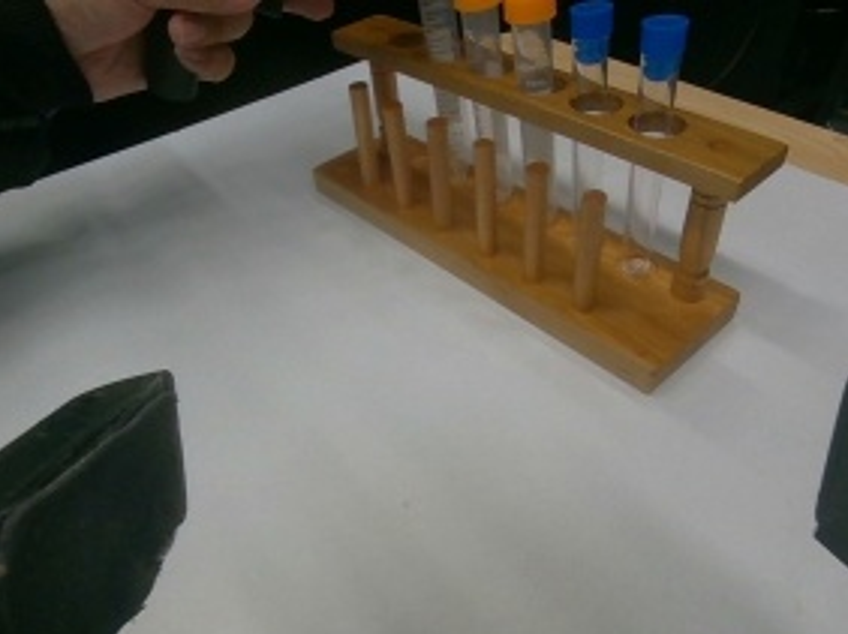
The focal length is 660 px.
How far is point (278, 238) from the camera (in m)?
0.370
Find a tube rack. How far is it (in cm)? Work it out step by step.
Pixel: (536, 262)
Opposite edges: (495, 297), (565, 77)
Span in the image = sqrt((565 - 495)^2 + (297 - 77)^2) = 231 px
Actual span ≈ 10.2 cm
Distance = focal length * actual span / span in the image = 660 * 10.2 / 231 = 29.1 cm
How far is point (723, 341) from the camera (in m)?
0.291
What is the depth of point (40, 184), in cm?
43.6
